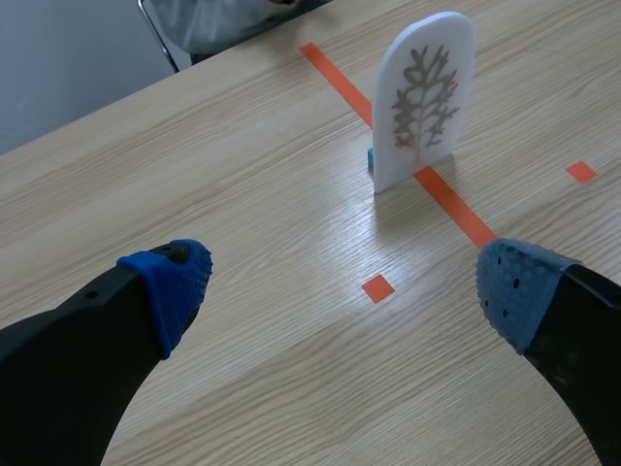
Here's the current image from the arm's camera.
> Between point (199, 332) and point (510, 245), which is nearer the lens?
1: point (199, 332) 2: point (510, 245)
2
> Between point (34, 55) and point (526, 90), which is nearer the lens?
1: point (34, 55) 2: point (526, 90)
2
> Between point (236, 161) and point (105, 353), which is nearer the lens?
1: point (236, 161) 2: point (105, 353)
2
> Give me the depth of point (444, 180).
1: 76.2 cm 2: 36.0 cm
2
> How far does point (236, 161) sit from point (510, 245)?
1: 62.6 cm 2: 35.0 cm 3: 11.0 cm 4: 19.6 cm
2
